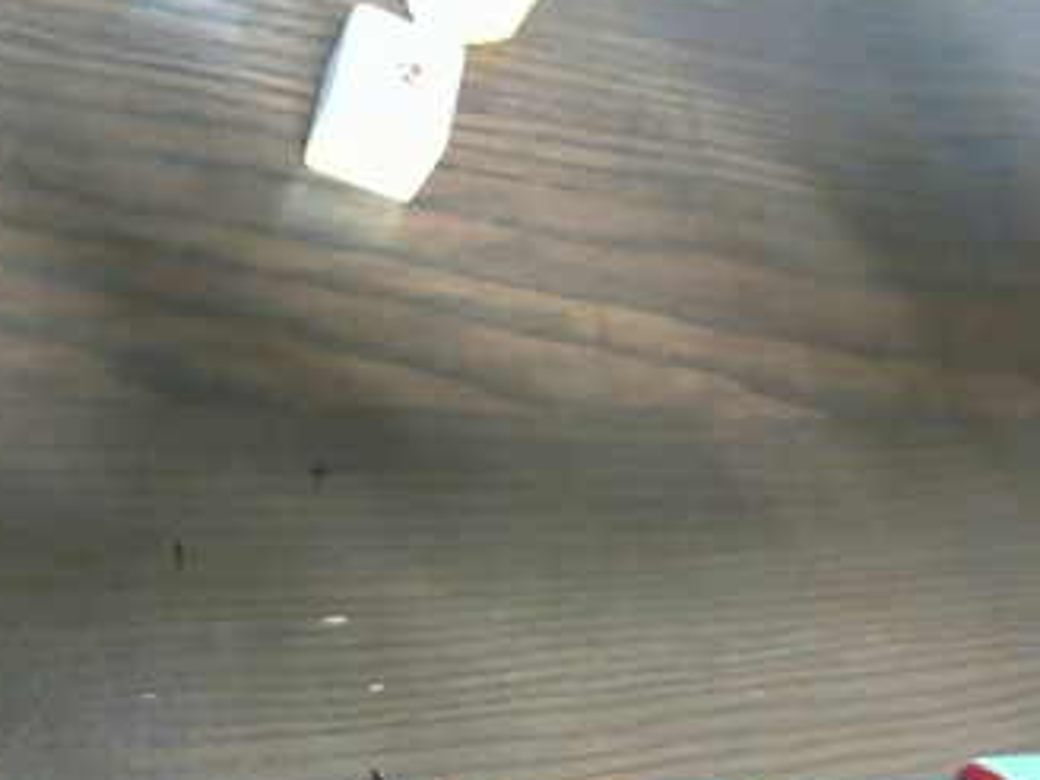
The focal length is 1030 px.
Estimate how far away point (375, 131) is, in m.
0.25
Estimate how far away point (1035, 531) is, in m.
0.33
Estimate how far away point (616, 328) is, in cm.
28.6
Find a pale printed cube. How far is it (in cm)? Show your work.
Position in the image: (397, 58)
Edge pixels: (356, 186), (418, 23)
Size in the image = √((418 - 356)² + (186 - 23)²) = 174 px
Physical size ≈ 4.1 cm
Distance = focal length · physical size / size in the image = 1030 · 4.1 / 174 = 24.3 cm
